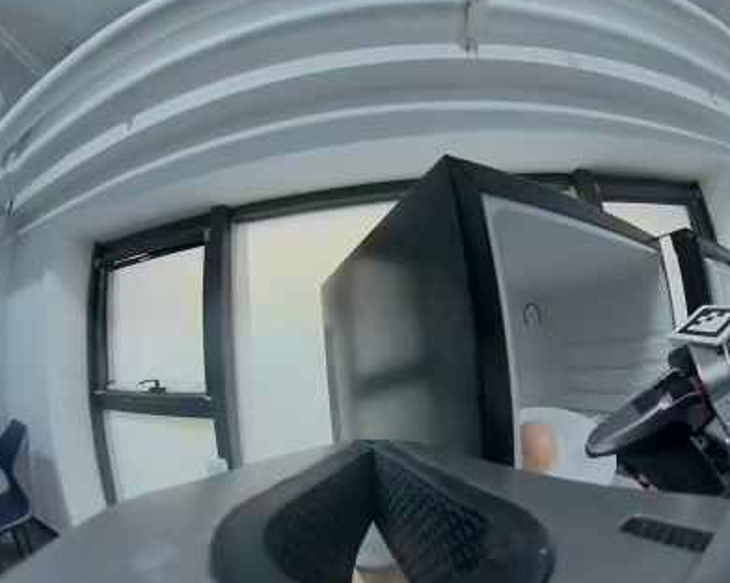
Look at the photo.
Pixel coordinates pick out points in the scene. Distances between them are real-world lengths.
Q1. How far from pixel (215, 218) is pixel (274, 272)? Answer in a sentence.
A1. That's roughly 389 millimetres.

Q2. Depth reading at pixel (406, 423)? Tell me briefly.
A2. About 188 millimetres from the camera.

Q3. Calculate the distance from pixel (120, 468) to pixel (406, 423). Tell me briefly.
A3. ~1884 millimetres

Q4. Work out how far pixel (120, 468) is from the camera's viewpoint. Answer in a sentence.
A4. The camera is 1093 millimetres from pixel (120, 468).

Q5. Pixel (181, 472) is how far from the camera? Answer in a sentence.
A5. It's 1046 millimetres away.

